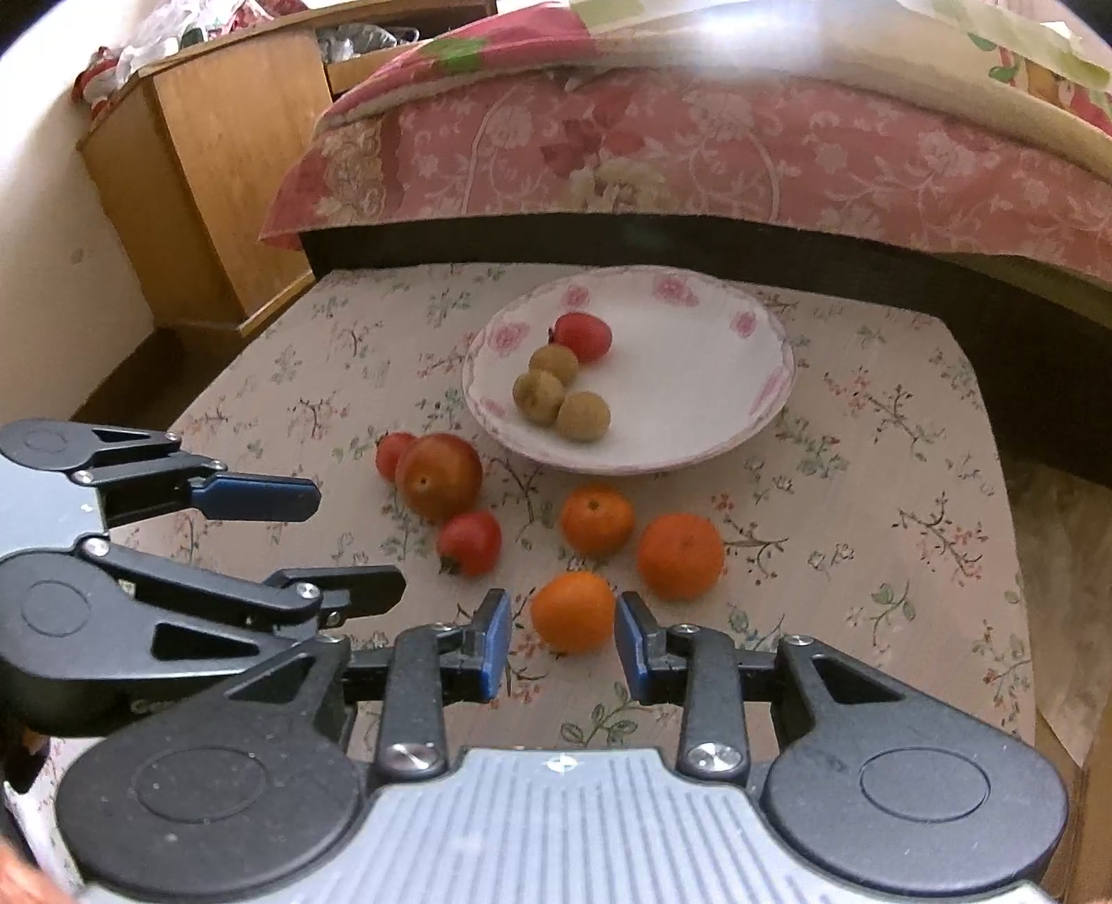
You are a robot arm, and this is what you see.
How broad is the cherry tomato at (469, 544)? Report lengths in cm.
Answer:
Around 2.9 cm.
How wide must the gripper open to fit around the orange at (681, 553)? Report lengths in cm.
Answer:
Around 3.6 cm.
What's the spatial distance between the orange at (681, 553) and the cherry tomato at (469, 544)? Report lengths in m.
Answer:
Around 0.091 m.
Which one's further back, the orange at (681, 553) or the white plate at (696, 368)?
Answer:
The white plate.
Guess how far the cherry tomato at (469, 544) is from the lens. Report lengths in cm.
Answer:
Around 22.3 cm.
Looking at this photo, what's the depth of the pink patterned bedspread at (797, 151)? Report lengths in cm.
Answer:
Around 27.3 cm.
